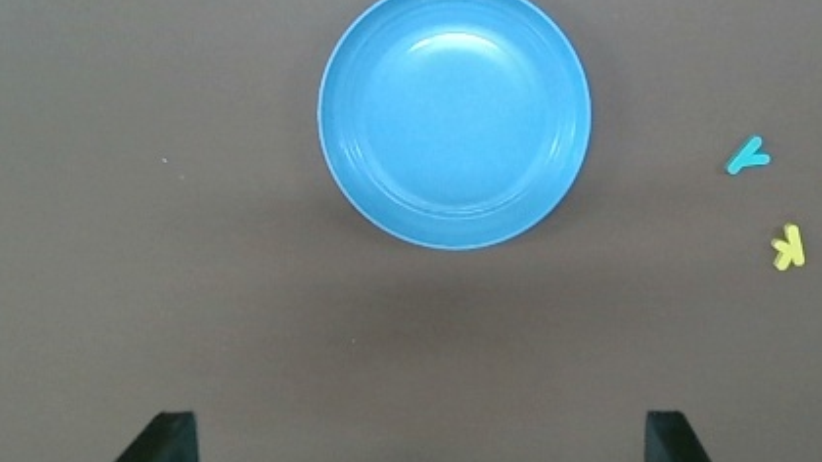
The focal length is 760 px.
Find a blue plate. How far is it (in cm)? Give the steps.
Location: (455, 108)
Edge pixels: (319, 113), (590, 113)
Size in pixels = 590 - 319 = 271 px
Real size: about 19.5 cm
Distance from the camera = focal length * real size / size in pixels = 760 * 19.5 / 271 = 54.7 cm
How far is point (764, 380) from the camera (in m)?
0.606
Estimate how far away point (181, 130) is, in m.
0.577
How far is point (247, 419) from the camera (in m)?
0.612
